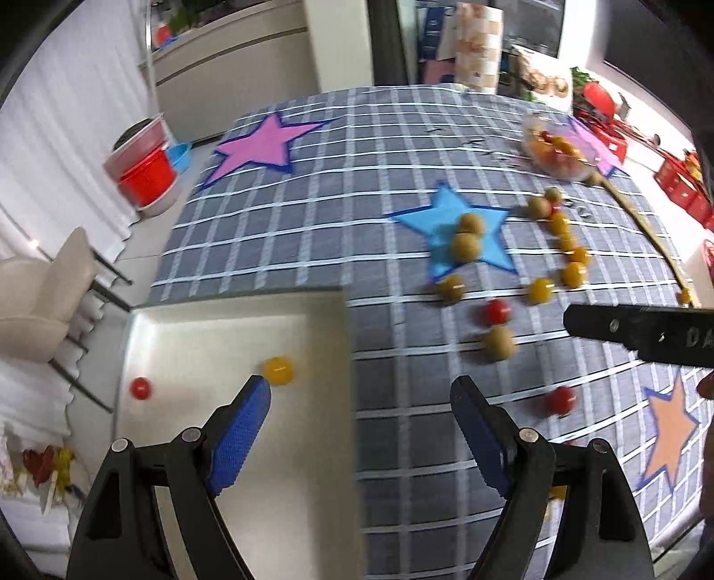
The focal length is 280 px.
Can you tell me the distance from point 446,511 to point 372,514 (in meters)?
0.050

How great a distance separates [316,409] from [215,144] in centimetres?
198.4

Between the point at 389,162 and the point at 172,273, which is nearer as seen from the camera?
the point at 172,273

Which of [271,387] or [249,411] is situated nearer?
[249,411]

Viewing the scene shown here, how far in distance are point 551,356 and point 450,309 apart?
94 mm

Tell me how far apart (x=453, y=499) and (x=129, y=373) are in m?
0.280

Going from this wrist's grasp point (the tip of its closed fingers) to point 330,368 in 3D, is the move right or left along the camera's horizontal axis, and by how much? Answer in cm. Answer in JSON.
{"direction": "left", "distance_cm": 2.1}

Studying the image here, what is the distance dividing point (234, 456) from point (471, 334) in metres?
0.176

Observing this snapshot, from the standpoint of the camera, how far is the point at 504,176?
0.900ft

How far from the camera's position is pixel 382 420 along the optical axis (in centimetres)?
17.4

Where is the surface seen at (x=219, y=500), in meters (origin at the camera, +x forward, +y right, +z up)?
(0.146, -0.104, -0.145)

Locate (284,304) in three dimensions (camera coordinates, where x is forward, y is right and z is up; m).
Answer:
(0.202, -0.057, 0.000)

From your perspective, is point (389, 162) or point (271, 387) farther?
point (389, 162)

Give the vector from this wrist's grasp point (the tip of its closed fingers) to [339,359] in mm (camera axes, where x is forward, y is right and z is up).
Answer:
(64, -15, -4)

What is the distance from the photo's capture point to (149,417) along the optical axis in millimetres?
177

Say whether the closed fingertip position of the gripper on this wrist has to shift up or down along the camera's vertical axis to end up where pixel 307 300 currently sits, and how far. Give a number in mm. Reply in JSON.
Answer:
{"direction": "up", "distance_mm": 38}

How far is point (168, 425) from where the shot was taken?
17.4 centimetres

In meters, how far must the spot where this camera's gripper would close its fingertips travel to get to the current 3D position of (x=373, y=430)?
0.065

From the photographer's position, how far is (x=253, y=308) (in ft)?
0.677

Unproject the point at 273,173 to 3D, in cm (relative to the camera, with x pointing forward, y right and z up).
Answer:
(31.0, -11.0, 16.7)

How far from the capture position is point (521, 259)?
0.724 ft

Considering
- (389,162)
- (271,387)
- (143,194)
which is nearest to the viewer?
(271,387)

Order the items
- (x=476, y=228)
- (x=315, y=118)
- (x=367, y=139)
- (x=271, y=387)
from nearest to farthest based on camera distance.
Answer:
(x=271, y=387), (x=476, y=228), (x=367, y=139), (x=315, y=118)

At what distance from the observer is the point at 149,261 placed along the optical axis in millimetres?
1028

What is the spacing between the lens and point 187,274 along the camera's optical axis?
24.9 cm

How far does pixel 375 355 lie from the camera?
0.641 feet

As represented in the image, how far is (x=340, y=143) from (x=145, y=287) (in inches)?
44.71
